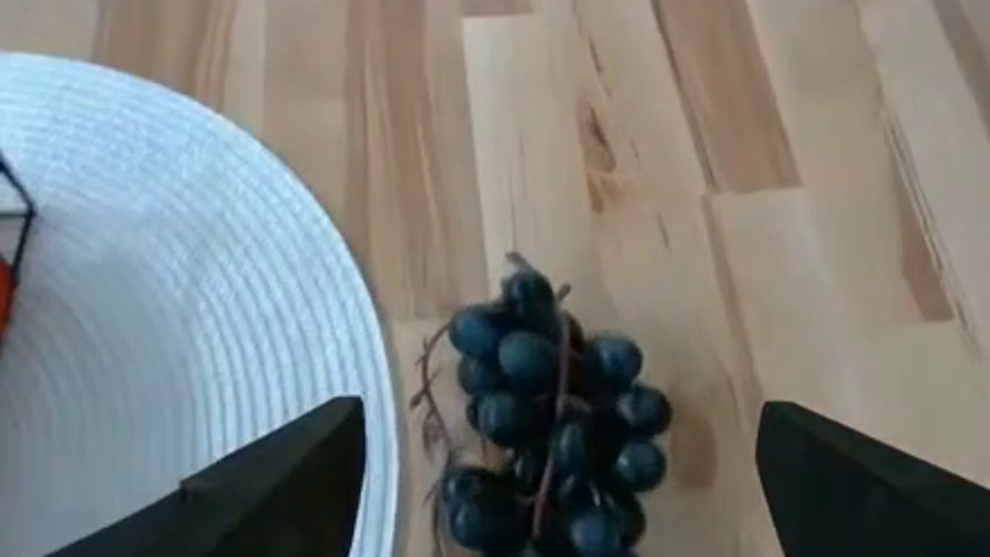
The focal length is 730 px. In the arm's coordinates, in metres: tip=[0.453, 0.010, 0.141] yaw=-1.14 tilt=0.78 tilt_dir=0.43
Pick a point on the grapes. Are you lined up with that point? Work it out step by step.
Grapes: pixel (551, 494)
Going straight down, the gripper lands at: (547, 537)
Error right in the picture ~ 0.002 m
Error up in the picture ~ 0.013 m
Picture right, in the arm's axes = (cos(yaw), sin(yaw)) = (cos(-1.14), sin(-1.14)) = (0.418, -0.909)
Picture up, in the arm's axes = (-sin(yaw), cos(yaw)) = (0.909, 0.418)
Move = error right * picture right + error up * picture up = 0.002 * (0.418, -0.909) + 0.013 * (0.909, 0.418) = (0.013, 0.004) m
Target = tip + move = (0.453, 0.010) + (0.013, 0.004) = (0.466, 0.014) m
Length of the move = sqrt(0.013**2 + 0.004**2) = 0.014 m
Lined up (within 0.02 m)? 0.014 < 0.02, so yes
